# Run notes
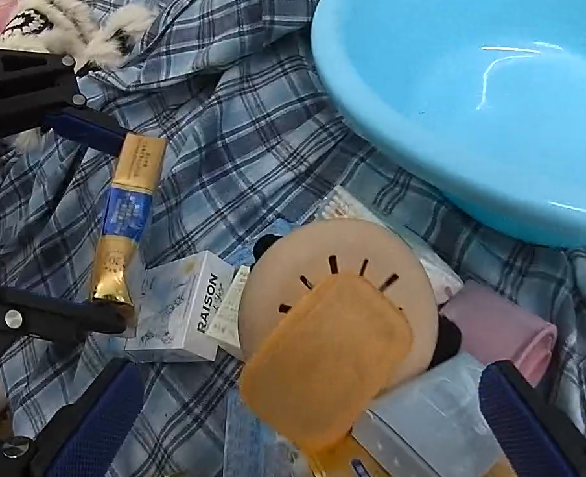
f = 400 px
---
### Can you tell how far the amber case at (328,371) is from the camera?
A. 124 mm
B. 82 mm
A

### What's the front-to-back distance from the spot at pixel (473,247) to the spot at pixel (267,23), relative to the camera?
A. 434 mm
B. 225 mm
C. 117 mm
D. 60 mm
D

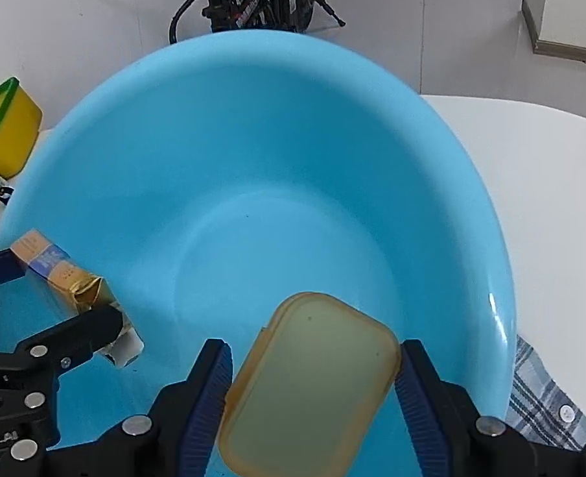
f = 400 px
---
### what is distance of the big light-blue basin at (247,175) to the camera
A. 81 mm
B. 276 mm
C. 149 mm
B

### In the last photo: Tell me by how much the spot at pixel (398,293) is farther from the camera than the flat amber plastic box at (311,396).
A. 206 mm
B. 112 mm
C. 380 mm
B

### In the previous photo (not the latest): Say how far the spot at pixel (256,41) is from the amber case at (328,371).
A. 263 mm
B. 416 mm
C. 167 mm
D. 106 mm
A

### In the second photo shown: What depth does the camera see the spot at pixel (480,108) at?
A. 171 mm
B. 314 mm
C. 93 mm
B

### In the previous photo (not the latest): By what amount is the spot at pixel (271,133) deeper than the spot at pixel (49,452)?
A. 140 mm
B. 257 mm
B

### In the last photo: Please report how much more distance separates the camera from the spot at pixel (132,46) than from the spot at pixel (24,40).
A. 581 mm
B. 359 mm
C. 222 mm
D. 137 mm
B

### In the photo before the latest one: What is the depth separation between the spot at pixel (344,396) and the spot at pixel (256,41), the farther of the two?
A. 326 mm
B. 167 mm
B

